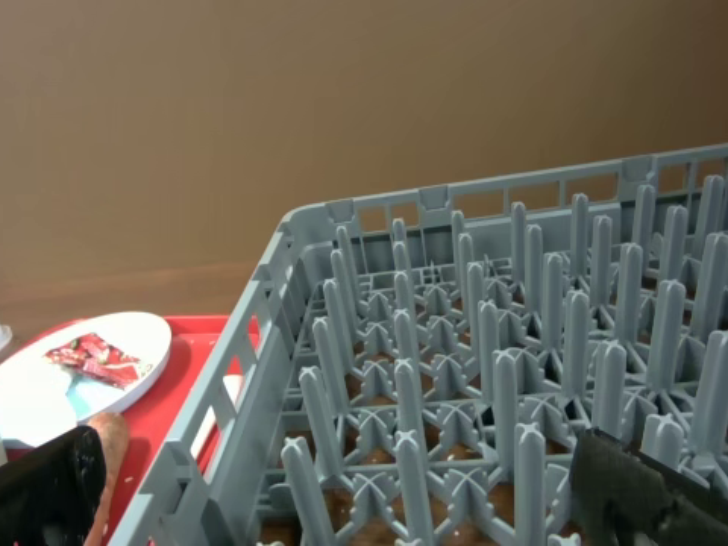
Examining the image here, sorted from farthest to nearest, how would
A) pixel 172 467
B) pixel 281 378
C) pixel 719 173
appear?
pixel 719 173 → pixel 281 378 → pixel 172 467

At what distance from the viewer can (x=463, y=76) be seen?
0.535 m

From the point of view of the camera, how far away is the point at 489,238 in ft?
1.649

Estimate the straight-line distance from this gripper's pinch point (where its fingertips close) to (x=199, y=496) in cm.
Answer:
17.9

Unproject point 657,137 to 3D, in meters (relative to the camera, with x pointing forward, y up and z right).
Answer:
(0.545, 0.147, 0.317)

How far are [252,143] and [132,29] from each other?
0.184 m

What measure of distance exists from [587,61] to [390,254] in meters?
0.284

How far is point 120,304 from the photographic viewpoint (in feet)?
1.986

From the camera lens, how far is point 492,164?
57.7cm

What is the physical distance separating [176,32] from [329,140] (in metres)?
0.211

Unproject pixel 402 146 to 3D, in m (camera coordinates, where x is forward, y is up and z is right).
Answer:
(0.577, 0.148, 0.045)

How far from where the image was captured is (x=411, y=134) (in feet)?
1.871

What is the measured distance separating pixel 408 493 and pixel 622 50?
0.486 metres

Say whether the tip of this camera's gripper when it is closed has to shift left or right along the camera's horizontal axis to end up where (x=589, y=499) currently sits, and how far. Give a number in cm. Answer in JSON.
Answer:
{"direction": "right", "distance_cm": 4.6}

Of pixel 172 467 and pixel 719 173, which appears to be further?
pixel 719 173

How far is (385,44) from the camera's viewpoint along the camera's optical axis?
0.529 m

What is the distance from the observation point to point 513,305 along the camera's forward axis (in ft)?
1.460

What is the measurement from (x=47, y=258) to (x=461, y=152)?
0.612 metres

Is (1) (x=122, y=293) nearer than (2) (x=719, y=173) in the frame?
No

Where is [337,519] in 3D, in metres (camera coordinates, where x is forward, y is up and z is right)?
(0.285, -0.143, -0.016)

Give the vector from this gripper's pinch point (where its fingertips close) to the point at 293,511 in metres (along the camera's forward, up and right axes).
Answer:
(0.195, -0.108, -0.037)

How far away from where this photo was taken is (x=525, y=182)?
452 mm

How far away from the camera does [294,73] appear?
0.553 metres

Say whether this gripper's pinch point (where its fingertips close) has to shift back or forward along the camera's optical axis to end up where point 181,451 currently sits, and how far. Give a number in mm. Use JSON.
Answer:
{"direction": "forward", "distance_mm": 135}

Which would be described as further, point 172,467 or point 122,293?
point 122,293

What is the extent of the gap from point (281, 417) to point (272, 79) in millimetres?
387

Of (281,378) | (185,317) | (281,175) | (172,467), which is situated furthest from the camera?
(281,175)
